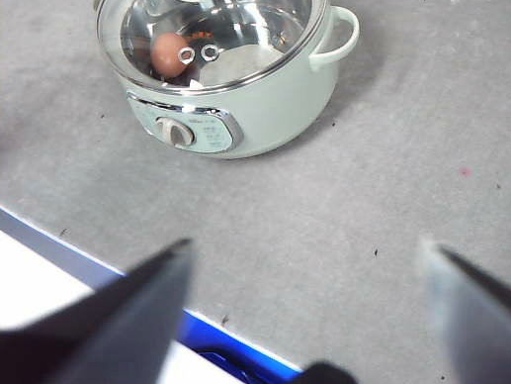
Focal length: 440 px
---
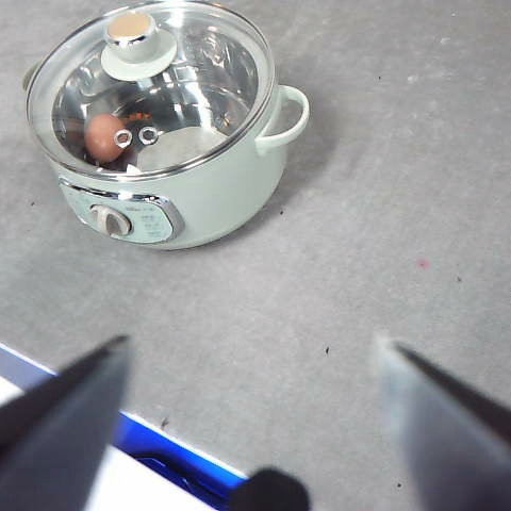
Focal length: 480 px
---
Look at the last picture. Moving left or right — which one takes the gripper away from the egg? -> Right
